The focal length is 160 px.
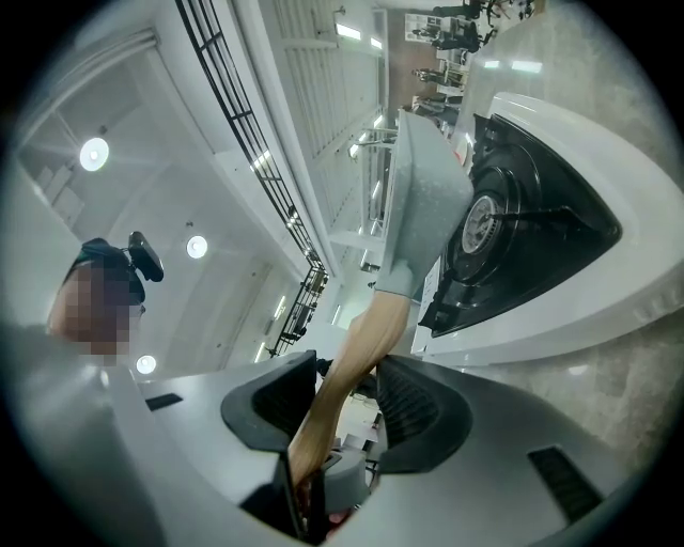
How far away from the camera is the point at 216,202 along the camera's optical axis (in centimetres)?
352.6

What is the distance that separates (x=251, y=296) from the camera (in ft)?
19.617

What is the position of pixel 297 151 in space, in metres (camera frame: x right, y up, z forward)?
(-0.633, 1.662, 1.792)

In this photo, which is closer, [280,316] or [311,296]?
[311,296]

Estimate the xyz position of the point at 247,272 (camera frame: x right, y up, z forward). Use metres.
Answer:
(-3.635, 0.103, 5.470)

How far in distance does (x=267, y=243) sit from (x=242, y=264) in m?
1.197

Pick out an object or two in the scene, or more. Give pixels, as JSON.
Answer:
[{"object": "pan", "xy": [421, 203]}, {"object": "handle", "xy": [353, 364]}, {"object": "burner", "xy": [523, 230]}]

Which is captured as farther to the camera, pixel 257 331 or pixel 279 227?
pixel 257 331

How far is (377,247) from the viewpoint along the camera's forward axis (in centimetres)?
331.8

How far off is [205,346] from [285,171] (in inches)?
237.94

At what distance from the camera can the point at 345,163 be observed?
3.600m

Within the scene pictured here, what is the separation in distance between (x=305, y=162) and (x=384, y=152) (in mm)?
4827

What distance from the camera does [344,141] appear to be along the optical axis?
297.5cm

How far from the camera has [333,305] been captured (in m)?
5.601

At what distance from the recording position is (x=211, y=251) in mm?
3935

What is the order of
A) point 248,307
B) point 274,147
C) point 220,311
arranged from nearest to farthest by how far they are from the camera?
point 274,147, point 220,311, point 248,307

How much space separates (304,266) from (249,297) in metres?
2.745

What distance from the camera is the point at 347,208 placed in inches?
181.22
